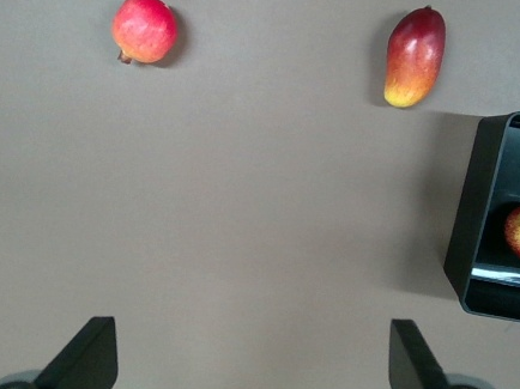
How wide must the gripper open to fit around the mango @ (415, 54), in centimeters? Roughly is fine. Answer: Around 6 cm, I'd say.
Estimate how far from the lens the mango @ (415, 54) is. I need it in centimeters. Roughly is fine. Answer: It's about 55 cm away.
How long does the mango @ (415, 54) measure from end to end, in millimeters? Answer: I make the mango @ (415, 54) about 116 mm.
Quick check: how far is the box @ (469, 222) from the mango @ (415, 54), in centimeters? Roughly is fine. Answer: It comes to 22 cm.
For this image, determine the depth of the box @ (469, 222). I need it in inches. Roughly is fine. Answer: About 23 in.
